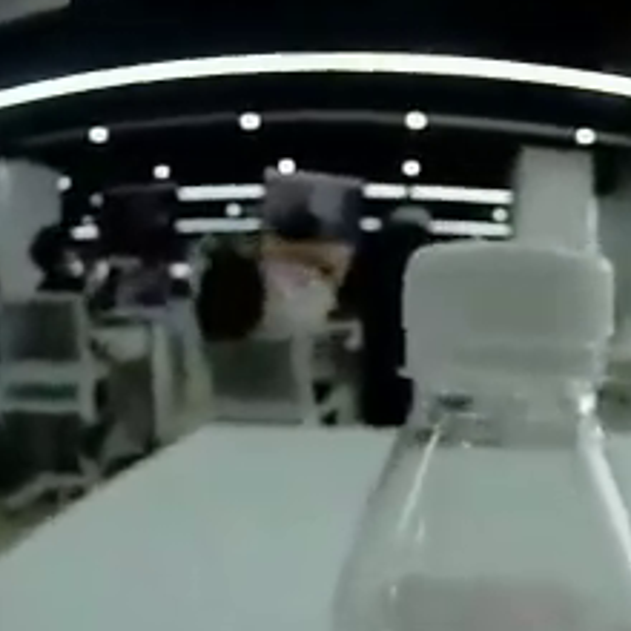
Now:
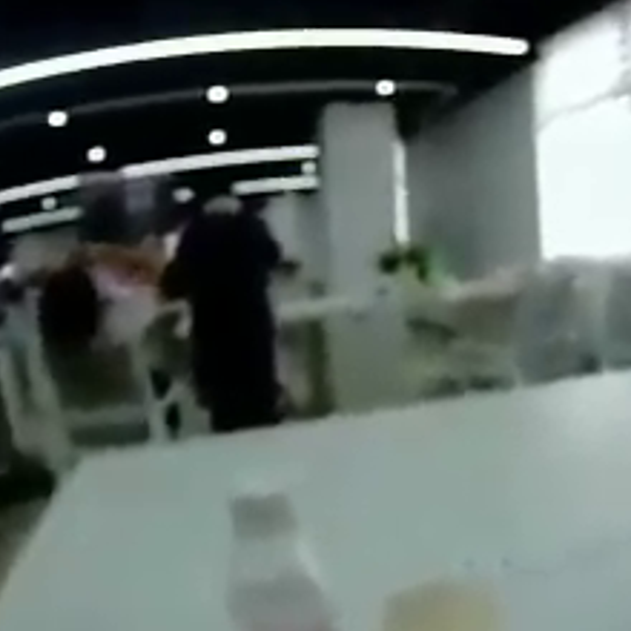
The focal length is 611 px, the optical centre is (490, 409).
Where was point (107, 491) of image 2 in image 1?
[218, 457]
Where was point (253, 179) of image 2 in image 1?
[444, 219]
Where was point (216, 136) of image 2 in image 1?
[410, 167]
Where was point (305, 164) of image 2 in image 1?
[497, 211]
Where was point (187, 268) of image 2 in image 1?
[361, 280]
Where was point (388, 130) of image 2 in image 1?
[586, 182]
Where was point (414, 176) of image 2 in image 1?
[609, 234]
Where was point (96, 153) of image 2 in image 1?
[286, 165]
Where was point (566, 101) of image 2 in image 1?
out of view
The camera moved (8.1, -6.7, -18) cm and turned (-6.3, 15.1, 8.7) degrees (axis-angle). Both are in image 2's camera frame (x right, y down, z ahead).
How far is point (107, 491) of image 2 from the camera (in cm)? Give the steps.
Match in image 1: (218, 457)
Lens distortion: too large to triangulate
Depth by eye ≈ 71.8 cm
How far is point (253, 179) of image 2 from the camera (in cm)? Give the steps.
Match in image 1: (444, 219)
Lens distortion: too large to triangulate
Depth by eye ≈ 556.7 cm
